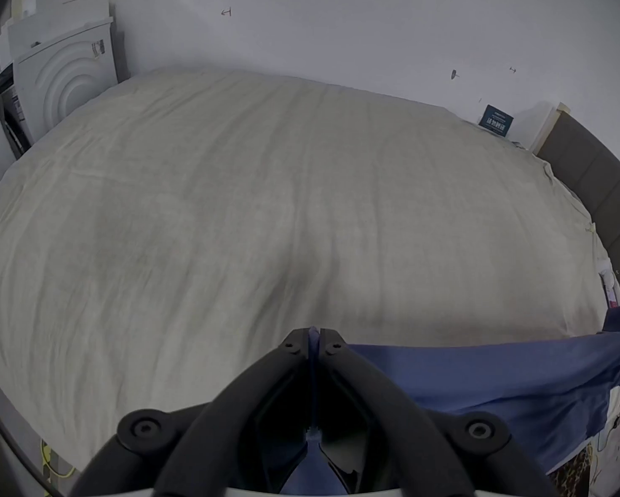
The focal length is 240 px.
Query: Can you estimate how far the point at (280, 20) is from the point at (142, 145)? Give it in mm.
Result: 750 millimeters
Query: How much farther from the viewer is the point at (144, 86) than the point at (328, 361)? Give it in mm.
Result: 521 millimeters
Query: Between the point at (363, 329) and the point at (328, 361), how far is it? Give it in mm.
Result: 178 millimeters
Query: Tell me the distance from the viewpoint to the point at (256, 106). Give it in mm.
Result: 527 millimeters
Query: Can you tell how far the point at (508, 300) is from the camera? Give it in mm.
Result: 289 millimeters
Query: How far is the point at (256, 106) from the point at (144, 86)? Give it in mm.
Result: 541 millimeters
